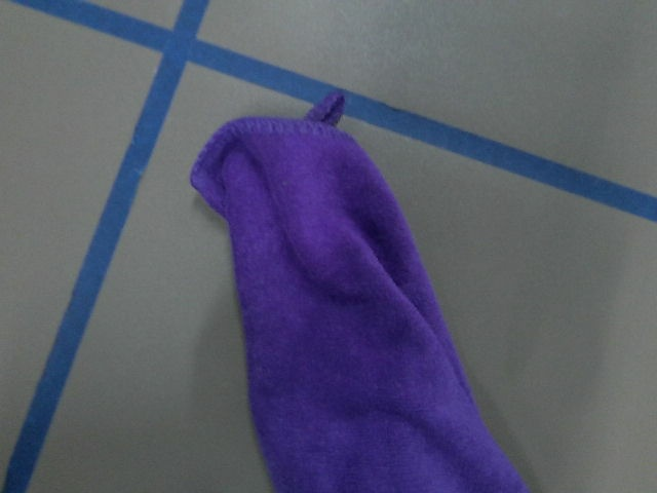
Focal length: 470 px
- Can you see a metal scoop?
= No.
